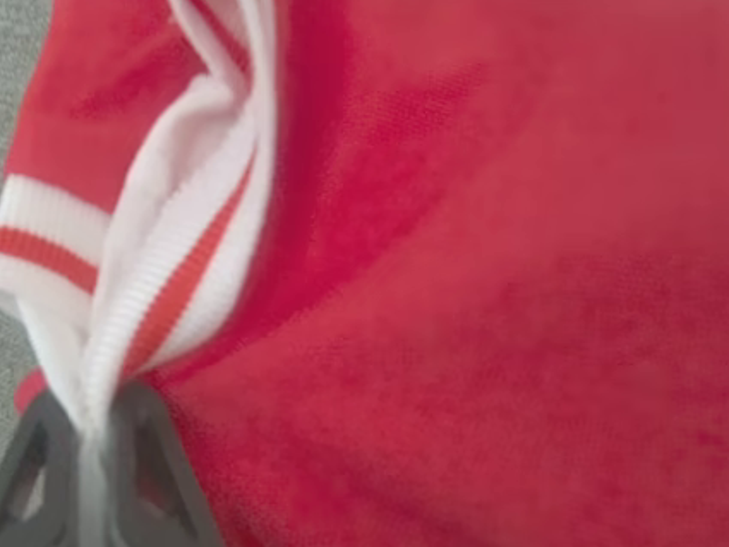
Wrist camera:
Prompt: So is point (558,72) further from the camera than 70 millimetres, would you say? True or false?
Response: True.

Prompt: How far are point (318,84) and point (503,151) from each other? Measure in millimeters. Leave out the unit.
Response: 28

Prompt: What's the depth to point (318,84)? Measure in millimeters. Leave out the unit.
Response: 131

